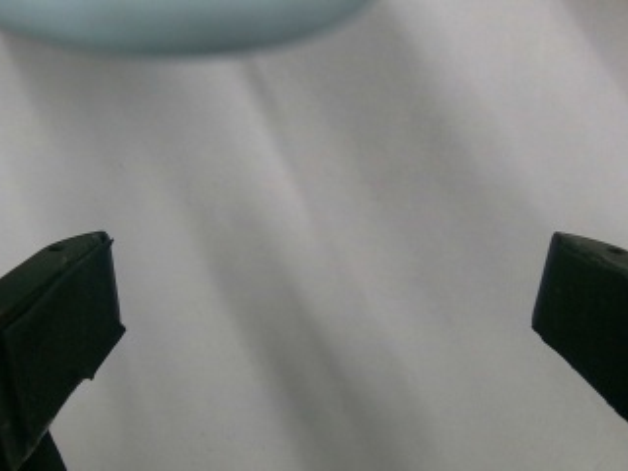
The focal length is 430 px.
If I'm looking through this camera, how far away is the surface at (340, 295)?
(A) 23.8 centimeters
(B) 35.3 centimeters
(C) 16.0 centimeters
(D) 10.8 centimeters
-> C
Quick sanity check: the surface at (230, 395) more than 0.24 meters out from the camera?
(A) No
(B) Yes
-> A
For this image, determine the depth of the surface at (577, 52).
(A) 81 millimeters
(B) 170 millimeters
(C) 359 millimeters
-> B
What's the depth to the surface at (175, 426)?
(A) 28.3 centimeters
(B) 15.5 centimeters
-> B
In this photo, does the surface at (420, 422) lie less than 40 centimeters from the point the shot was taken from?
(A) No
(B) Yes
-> B
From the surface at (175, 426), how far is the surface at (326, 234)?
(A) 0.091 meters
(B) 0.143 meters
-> A
